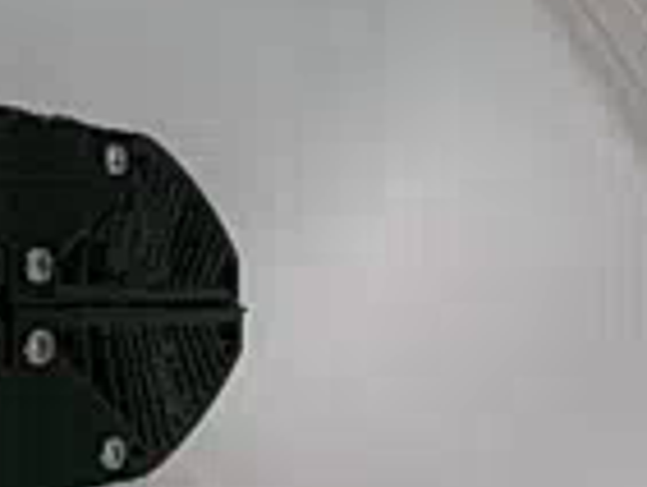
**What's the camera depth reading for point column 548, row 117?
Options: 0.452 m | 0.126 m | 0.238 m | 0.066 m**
0.452 m

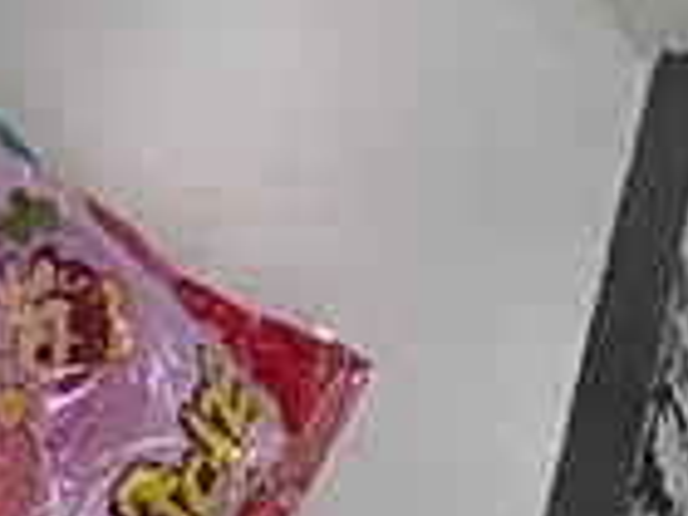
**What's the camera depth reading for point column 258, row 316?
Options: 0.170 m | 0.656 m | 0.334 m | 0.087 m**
0.334 m

